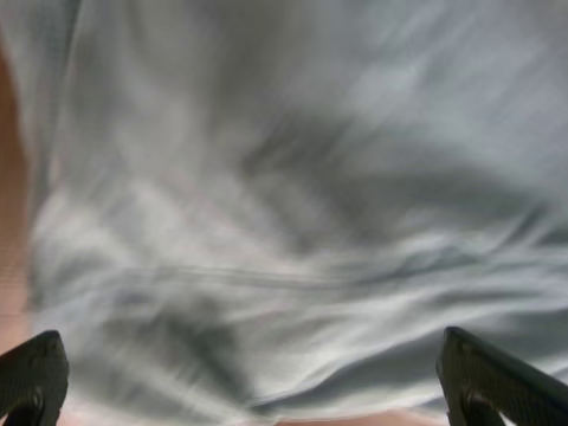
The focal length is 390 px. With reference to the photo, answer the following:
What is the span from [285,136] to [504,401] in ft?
0.246

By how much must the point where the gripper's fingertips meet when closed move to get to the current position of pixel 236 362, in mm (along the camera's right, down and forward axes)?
(-10, 23, 49)

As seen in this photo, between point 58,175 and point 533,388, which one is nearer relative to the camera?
point 533,388

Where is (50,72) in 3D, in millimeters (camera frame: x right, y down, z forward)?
(-64, -39, 101)

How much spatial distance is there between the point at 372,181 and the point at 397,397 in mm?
88

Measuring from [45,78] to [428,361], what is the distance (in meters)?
0.155

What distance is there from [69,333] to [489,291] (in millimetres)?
149

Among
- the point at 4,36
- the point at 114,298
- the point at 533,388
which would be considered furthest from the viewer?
the point at 114,298

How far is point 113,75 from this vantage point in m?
0.099

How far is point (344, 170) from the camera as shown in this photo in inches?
4.18

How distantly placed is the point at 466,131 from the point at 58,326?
0.153 metres

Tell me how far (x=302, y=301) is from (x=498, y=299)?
0.063 m

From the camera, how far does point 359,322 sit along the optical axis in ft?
0.436

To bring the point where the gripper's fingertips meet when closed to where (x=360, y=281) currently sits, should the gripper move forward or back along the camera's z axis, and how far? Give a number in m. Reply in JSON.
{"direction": "forward", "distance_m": 0.032}

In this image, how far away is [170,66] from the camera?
0.099 m

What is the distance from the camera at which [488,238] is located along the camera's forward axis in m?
0.111

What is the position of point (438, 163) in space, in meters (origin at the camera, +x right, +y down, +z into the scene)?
(0.042, -0.013, 0.108)

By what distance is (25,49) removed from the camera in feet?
0.331

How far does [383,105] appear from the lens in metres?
0.101

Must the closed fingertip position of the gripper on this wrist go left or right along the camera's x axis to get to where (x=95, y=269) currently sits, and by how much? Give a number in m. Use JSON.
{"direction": "left", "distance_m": 0.058}

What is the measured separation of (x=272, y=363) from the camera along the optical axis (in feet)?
0.466

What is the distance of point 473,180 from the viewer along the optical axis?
10.9cm

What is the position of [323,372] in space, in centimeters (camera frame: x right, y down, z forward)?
(1.5, 5.9, 14.4)

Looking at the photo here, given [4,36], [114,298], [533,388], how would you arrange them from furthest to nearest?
[114,298] → [4,36] → [533,388]

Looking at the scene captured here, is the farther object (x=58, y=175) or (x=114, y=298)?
(x=114, y=298)

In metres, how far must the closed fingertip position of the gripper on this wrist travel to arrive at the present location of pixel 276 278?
0.036

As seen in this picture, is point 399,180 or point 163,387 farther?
point 163,387
